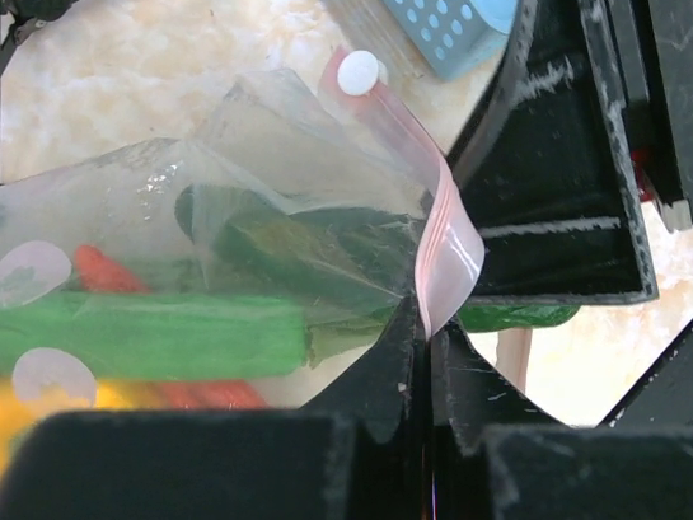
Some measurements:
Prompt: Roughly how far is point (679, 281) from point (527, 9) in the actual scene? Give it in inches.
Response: That's roughly 13.8 inches.

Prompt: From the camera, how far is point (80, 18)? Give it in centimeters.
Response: 33.1 centimeters or so.

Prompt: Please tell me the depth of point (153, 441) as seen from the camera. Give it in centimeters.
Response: 3.6 centimeters.

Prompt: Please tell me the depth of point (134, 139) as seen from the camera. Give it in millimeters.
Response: That's 326 millimeters.

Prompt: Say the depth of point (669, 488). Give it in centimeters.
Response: About 3.0 centimeters from the camera.

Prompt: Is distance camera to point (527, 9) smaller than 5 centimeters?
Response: No.

